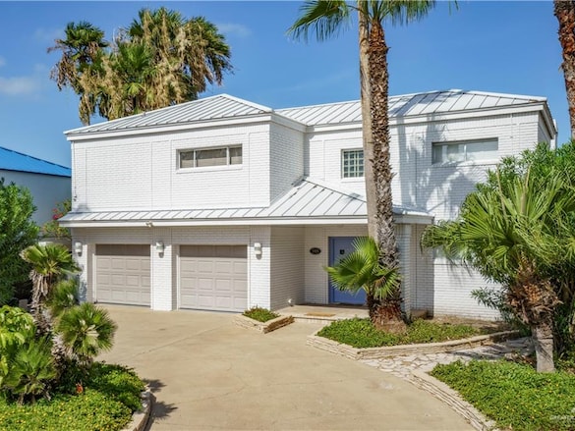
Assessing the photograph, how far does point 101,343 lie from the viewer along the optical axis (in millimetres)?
6823

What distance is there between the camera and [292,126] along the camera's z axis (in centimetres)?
1684

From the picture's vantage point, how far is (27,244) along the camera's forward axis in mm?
17303

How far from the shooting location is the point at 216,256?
16.8 meters

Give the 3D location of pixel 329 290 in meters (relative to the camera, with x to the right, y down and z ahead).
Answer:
(1.33, 2.35, 17.13)

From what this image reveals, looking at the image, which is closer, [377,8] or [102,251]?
[377,8]

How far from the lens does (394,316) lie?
11962mm

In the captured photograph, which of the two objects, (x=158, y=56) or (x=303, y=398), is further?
(x=158, y=56)

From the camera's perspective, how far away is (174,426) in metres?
7.28

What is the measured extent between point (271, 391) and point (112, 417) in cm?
287

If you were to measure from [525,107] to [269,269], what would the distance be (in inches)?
322

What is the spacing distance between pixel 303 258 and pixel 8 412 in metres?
11.6

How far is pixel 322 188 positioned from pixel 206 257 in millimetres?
4189

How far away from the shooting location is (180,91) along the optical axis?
83.4ft

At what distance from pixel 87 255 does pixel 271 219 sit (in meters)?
7.36

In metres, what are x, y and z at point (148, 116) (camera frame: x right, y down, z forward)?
(-4.90, -3.51, 19.33)

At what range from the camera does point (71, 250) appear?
20.0 metres

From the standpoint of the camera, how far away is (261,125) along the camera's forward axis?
625 inches

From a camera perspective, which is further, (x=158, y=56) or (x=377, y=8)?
(x=158, y=56)

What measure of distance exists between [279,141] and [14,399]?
10935mm

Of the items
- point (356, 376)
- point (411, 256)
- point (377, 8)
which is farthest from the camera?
point (411, 256)

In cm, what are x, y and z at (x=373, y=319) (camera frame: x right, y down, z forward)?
(191, 232, 1216)

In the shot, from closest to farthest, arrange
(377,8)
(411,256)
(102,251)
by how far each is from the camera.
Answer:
(377,8) < (411,256) < (102,251)
